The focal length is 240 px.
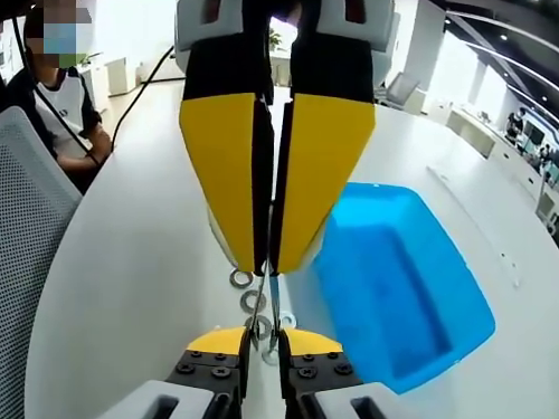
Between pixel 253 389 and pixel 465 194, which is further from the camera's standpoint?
pixel 465 194

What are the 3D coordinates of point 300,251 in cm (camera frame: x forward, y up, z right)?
(5.9, -1.1, 0.5)

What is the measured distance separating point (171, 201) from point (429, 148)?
61.0 centimetres

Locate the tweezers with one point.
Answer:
(275, 297)

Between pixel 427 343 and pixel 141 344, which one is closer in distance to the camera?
pixel 141 344

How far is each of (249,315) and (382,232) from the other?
0.539ft

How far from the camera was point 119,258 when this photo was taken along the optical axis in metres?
0.168

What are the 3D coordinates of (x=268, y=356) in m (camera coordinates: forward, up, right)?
(0.134, -0.097, -0.006)

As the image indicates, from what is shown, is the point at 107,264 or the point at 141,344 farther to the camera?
the point at 107,264

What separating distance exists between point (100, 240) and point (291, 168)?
21.5 centimetres

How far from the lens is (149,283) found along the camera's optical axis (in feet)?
0.519

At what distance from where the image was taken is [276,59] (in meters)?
1.834

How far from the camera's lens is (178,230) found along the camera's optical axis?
0.666 feet

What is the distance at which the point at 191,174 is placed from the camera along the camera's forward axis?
27.1cm

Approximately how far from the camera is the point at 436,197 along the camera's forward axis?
1.083ft

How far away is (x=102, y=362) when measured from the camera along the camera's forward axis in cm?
10.1

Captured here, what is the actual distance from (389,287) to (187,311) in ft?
0.555

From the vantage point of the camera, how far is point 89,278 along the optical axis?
0.478ft
